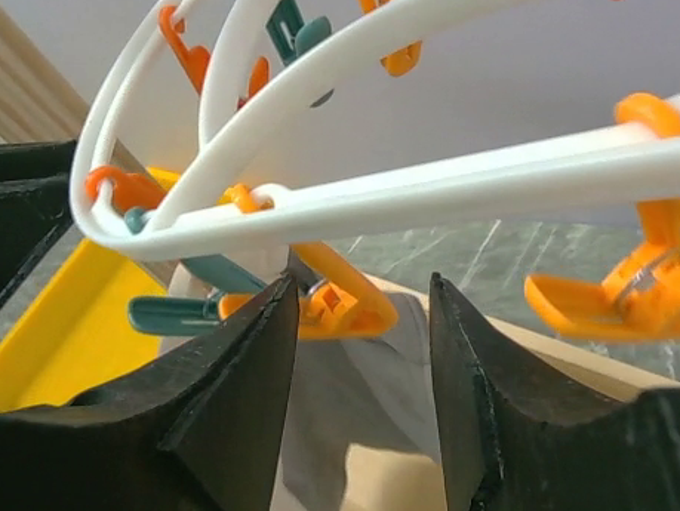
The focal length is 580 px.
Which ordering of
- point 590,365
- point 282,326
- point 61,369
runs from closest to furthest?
point 282,326 → point 590,365 → point 61,369

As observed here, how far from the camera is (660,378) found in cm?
45.5

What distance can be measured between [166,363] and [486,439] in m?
0.05

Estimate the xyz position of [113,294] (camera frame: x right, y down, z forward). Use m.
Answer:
(-0.299, 0.050, 0.798)

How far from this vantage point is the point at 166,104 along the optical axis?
68.9 centimetres

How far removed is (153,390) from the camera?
8.1 cm

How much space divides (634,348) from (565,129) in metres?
0.21

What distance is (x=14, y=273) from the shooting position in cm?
22.0

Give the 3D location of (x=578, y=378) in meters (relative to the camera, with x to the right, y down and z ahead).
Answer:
(0.208, 0.107, 0.500)

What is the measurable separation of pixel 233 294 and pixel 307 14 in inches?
15.84

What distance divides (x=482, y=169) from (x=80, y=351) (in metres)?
0.76

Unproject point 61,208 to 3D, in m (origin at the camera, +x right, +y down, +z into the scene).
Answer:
(-0.100, -0.017, 0.216)

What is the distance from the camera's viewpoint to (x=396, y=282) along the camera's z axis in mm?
654

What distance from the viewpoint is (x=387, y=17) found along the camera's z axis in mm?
116

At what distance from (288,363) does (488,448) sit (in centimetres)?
7.7

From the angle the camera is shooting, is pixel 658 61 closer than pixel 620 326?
No

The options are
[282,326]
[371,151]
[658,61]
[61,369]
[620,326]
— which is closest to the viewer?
[620,326]

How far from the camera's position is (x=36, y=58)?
308mm

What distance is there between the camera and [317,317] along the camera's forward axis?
0.17 m

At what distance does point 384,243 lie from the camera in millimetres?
689

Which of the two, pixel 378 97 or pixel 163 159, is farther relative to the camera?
pixel 163 159

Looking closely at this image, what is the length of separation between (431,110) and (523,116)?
0.09m

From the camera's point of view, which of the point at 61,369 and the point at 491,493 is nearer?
the point at 491,493
